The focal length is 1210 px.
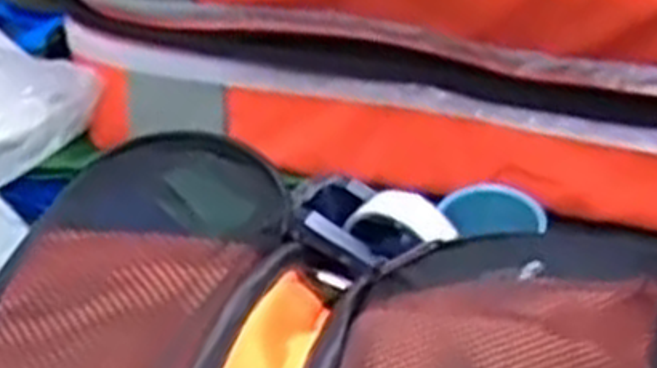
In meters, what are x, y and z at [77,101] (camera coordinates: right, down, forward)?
(-0.201, -0.067, 0.998)

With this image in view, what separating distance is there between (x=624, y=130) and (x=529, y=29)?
0.356ft

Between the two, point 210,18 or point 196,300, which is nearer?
point 196,300

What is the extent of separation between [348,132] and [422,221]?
23.4cm

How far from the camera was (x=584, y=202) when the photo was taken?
0.927 metres

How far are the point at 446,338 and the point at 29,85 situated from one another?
688mm

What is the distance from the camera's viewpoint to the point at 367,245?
2.529ft

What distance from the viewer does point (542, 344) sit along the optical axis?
0.387 meters

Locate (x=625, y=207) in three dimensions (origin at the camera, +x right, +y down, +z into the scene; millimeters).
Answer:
(228, 18, 915)

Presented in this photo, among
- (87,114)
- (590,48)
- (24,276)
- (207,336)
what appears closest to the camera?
(207,336)

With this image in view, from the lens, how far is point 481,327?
0.391m

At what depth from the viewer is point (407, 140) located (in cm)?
96.1

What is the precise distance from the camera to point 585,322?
39.8 cm

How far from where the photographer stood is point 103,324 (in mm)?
406

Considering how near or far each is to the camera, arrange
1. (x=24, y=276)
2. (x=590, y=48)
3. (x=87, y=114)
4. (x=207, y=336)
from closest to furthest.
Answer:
1. (x=207, y=336)
2. (x=24, y=276)
3. (x=590, y=48)
4. (x=87, y=114)

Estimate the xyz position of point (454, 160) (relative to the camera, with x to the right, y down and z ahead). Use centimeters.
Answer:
(10.1, -1.9, 96.4)

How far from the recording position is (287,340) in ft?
1.253

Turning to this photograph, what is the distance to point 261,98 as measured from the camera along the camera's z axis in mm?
967

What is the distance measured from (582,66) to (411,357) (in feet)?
1.817

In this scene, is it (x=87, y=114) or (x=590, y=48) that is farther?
(x=87, y=114)

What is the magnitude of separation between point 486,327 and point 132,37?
0.634 meters

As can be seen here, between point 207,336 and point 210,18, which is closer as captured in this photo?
point 207,336

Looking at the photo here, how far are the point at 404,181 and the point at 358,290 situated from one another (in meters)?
0.573
